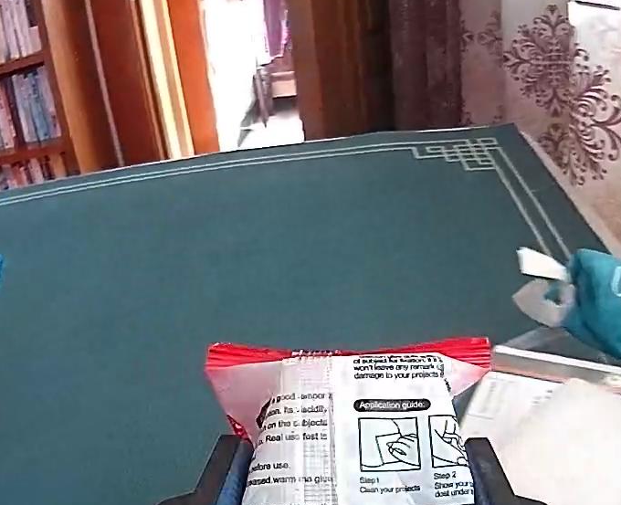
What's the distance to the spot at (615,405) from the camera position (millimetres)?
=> The camera is 151 mm from the spot at (615,405).
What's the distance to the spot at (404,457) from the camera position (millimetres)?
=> The camera is 97 mm from the spot at (404,457).
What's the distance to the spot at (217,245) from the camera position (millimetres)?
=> The camera is 426 mm from the spot at (217,245).
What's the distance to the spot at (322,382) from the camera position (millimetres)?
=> The camera is 111 mm from the spot at (322,382).
